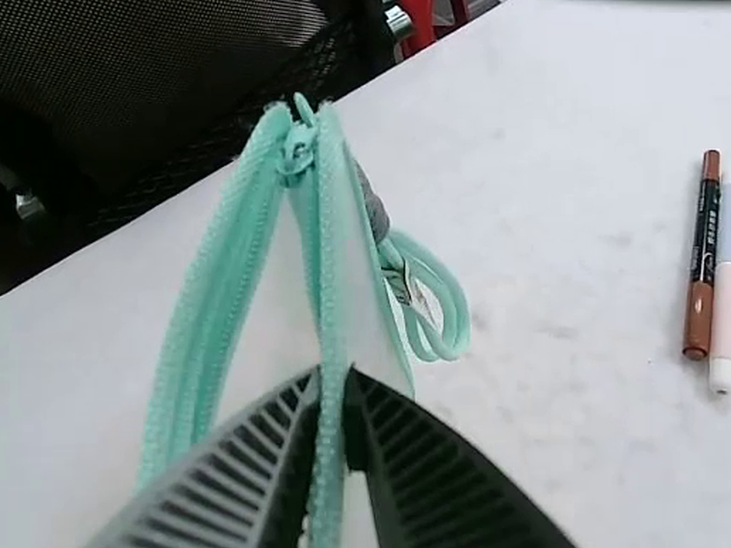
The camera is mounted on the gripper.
Input: Please determine whether the pale pen at (727, 305) is closer to the camera than the mint-green pouch at (288, 276). Yes or no?
Output: yes
Input: What's the range from the camera to pixel (554, 540)? I need it in centimeters.
Output: approx. 9.1 cm
Input: depth from camera for the brown marker at (701, 255)
I need it in centimeters.
Output: approx. 27.8 cm
Input: How far away does pixel (619, 122) sit from the point where this was shot? I need it in centimeters.
Output: approx. 31.8 cm
Input: From this vantage point, how far off is pixel (575, 395)? I need it in centimeters.
Output: approx. 26.5 cm
Input: Is pixel (553, 540) more distant from the camera than 5.6 cm? Yes or no?
Output: yes
